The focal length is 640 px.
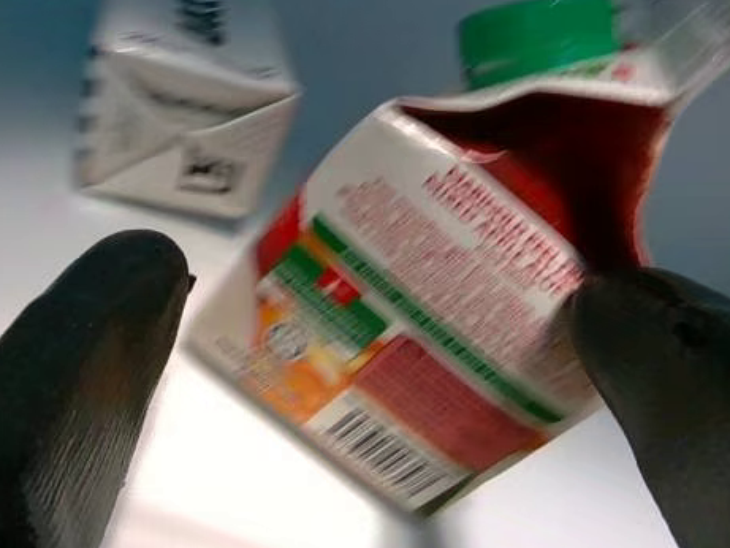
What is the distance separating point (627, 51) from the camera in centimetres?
10.2

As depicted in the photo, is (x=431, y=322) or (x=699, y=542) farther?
(x=431, y=322)

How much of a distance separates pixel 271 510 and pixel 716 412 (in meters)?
0.079

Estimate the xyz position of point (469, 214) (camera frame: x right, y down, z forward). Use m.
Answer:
(0.017, -0.010, 0.104)

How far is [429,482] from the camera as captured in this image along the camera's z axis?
13.6 cm

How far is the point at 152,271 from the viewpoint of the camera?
0.274 ft

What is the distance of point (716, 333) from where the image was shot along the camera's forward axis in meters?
0.072

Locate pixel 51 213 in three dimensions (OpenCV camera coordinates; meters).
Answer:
(-0.065, -0.013, 0.128)

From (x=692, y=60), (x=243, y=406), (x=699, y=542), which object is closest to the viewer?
(x=699, y=542)

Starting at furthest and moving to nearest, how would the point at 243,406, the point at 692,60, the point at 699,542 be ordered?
the point at 243,406, the point at 692,60, the point at 699,542

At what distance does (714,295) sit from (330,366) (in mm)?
70

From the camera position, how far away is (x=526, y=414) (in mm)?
120

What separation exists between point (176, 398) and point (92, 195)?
5.0 centimetres

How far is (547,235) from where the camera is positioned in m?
0.105

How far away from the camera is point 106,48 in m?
0.117

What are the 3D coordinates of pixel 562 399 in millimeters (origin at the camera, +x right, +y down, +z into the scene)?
(35, 22, 116)

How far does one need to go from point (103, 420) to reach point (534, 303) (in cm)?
7.0

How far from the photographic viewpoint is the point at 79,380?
0.062 meters

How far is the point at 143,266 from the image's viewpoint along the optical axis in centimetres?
8.2

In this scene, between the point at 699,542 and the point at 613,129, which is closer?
the point at 699,542

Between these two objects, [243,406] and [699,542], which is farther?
[243,406]

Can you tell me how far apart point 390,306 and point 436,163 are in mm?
28

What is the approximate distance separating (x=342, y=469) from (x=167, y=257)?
0.220 feet
